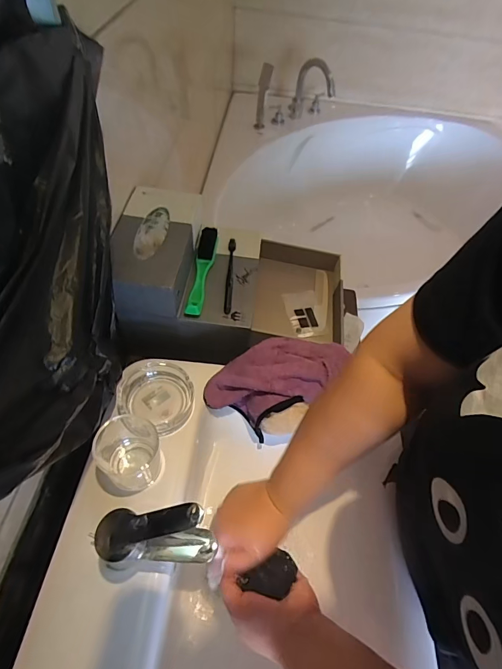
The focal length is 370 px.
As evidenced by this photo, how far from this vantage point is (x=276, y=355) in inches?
21.86

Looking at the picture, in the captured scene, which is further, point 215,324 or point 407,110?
point 407,110

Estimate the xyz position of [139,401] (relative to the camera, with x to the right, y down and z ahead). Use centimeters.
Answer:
(-16.6, 9.9, 54.9)

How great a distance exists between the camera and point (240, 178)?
1738 mm

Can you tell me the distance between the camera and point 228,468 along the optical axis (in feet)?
1.949

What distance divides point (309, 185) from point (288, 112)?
1.125ft

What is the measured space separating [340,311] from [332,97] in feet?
5.112

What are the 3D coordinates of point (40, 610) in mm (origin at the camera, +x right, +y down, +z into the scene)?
(-233, 304, 409)

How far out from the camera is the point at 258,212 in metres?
1.898

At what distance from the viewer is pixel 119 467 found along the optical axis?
486mm

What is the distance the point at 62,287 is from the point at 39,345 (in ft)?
0.197

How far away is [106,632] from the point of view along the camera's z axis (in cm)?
42.5

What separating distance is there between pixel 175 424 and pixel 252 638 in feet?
0.849

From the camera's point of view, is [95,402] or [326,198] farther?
[326,198]

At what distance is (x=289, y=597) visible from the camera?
1.333ft

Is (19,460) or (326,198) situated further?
(326,198)

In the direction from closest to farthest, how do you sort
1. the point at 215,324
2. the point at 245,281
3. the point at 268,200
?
the point at 215,324
the point at 245,281
the point at 268,200

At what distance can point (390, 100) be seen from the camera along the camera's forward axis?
1.949m

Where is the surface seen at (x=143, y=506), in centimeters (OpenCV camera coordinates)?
(-13.7, 22.0, 47.4)

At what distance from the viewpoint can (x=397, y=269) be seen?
2226 mm

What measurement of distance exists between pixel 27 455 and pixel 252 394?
12.40 inches

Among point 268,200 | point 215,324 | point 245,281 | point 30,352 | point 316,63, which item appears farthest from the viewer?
point 268,200

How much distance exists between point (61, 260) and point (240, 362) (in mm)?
293
